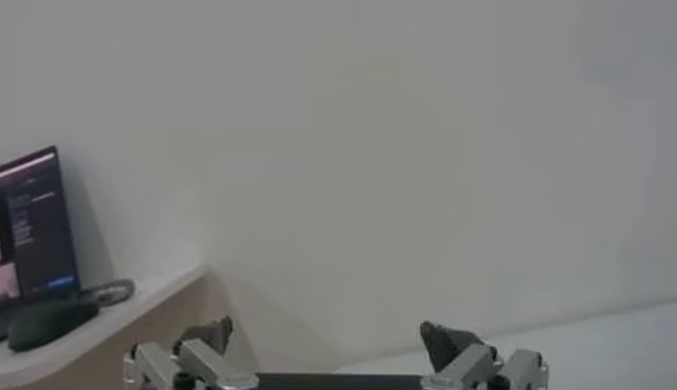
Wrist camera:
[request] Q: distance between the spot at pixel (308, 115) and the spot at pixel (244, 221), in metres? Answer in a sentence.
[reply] Measured point to point, the spot at pixel (308, 115) and the spot at pixel (244, 221) are 0.190 m apart.
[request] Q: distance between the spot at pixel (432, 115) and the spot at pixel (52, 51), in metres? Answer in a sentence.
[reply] Measured point to point, the spot at pixel (432, 115) and the spot at pixel (52, 51) are 0.615 m apart.
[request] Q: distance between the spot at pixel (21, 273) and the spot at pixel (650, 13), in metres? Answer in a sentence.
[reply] Measured point to point, the spot at pixel (21, 273) and the spot at pixel (650, 13) are 0.985 m apart.
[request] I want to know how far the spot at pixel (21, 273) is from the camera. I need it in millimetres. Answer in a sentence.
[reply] In camera coordinates, the spot at pixel (21, 273) has a depth of 770 mm.
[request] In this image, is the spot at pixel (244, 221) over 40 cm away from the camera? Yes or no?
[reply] Yes.
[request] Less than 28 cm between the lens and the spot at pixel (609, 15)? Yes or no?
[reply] No.
